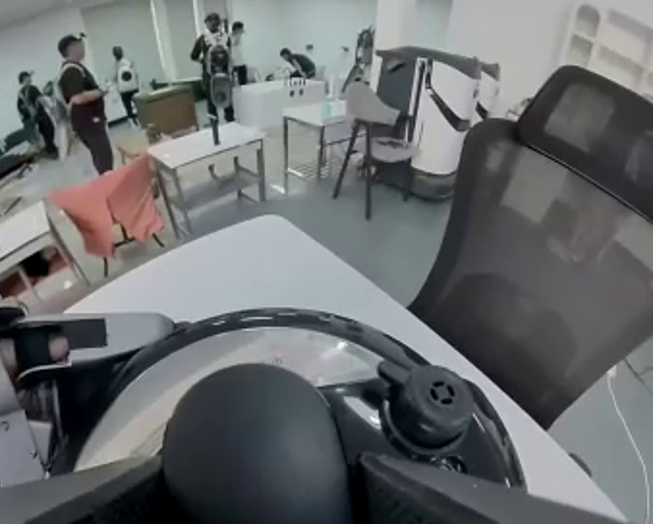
Which one is more in the foreground, the round black knob seen at <263, 492> or the spot at pixel <458, 147>?
round black knob seen at <263, 492>

